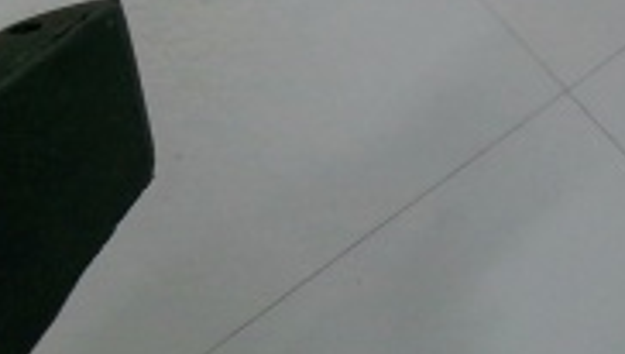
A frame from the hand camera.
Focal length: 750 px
**Question:** What's the distance from my viewpoint to the surface at 413,225?
**Answer:** Looks like 7.2 in.

**Question:** Report the depth value at the surface at 472,118.
**Answer:** 7.6 in from the camera.

**Question:** What's the range from the camera to the surface at 173,300?
**Answer:** Approximately 6.9 in.

**Question:** what is distance of the surface at 592,5 to the camera
**Answer:** That's 8.2 in.

**Question:** How far do you reckon the surface at 173,300 is from the surface at 427,335?
**Answer:** I get 2.2 in.

